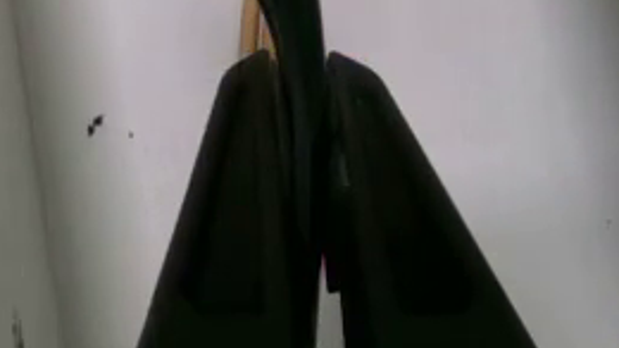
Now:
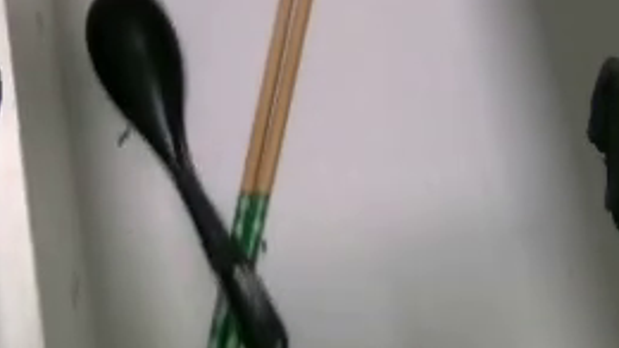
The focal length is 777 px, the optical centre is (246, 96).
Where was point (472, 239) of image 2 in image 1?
[542, 238]
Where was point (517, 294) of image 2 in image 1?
[602, 306]
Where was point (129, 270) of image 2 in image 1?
[111, 291]
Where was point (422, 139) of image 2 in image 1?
[474, 114]
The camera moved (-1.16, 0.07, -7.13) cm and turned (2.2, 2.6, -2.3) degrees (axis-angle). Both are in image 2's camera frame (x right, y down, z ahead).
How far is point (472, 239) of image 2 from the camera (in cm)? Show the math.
Same point in image 1: (542, 238)
Lens distortion: small
With the camera's turn undone = (542, 238) rotated by (-2.2, -2.6, 2.3) degrees = (498, 278)
Parallax in y = 278 - 239 = 39 px
Pixels from centre = 278 - 96 = 182 px
Depth = (focal length * move down - pixels from centre * move ahead) / parallax = (777 * 0.07 - 182 * (-7.13)) / 39 = (54.39 - (-1297.66)) / 39 = 1352.05 / 39 = 34.7 cm
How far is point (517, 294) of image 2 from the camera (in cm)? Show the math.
Same point in image 1: (602, 306)
Lens distortion: small
With the camera's turn undone = (602, 306) rotated by (-2.2, -2.6, 2.3) degrees = (555, 347)
Parallax in y = 347 - 294 = 53 px
Pixels from centre = 347 - 96 = 251 px
Depth = (focal length * move down - pixels from centre * move ahead) / parallax = (777 * 0.07 - 251 * (-7.13)) / 53 = (54.39 - (-1789.63)) / 53 = 1844.02 / 53 = 34.8 cm
